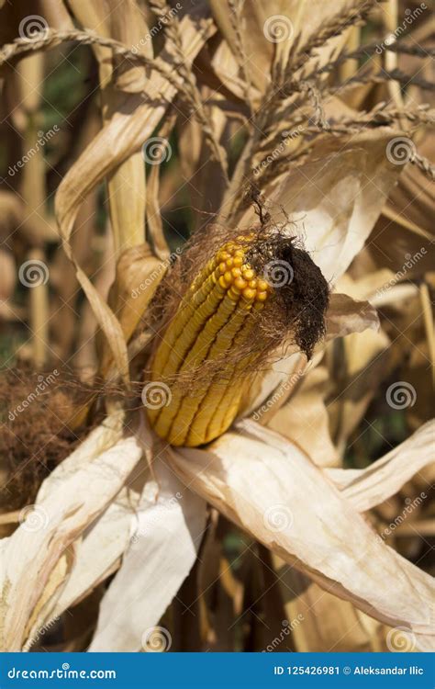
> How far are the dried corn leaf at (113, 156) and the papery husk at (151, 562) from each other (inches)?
Looks like 12in.
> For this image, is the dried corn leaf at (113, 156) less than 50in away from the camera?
yes
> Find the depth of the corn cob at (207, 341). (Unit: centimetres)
Roughly 91cm.
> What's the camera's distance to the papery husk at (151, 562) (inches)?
Roughly 39in from the viewpoint.
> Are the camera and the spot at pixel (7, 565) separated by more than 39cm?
yes
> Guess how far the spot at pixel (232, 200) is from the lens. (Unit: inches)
Somewhere near 39in.
